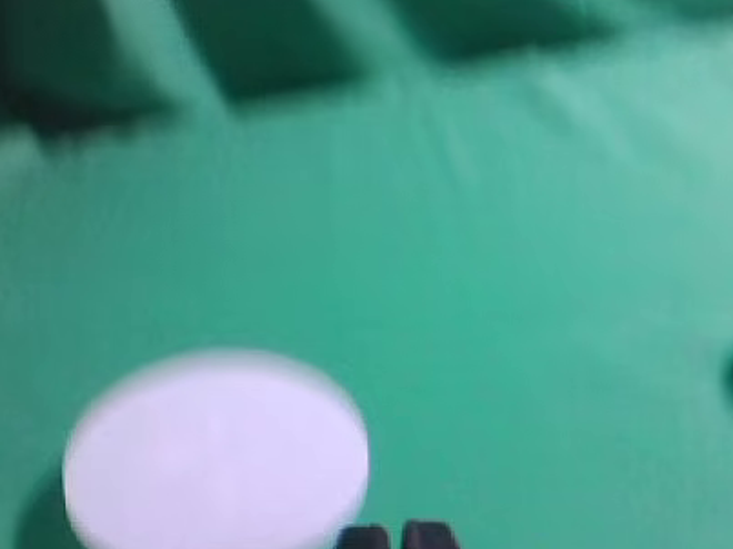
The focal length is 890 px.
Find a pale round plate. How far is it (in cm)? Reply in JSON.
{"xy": [219, 468], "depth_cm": 35.4}
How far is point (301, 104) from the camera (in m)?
0.70
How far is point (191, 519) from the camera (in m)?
0.33
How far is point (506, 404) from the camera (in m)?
0.38
